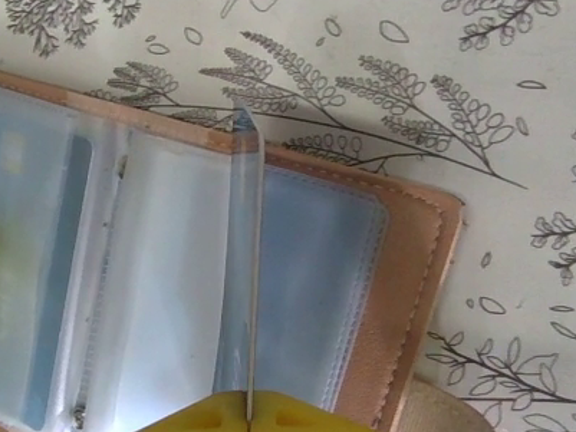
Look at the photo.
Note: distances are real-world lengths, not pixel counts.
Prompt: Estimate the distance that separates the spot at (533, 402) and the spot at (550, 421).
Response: 0.5 centimetres

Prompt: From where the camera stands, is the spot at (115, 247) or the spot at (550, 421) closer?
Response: The spot at (550, 421)

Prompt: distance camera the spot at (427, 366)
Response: 12.5 centimetres

